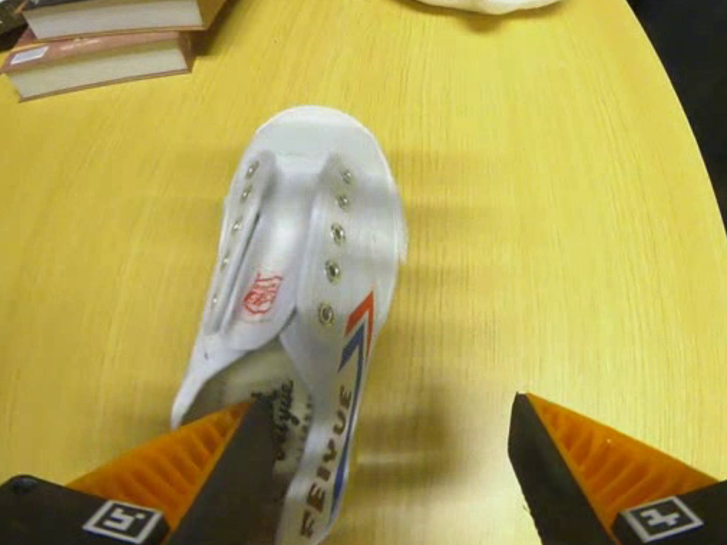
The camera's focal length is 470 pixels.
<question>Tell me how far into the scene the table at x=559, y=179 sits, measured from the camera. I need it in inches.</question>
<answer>10.7 in</answer>
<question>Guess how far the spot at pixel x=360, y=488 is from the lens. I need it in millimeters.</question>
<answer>201 mm</answer>
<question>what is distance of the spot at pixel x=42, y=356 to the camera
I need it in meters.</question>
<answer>0.227 m</answer>
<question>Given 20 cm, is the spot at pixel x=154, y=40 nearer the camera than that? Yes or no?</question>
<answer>no</answer>
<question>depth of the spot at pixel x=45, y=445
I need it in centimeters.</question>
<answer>20.5 cm</answer>
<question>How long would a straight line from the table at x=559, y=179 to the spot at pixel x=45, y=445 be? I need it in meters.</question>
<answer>0.361 m</answer>
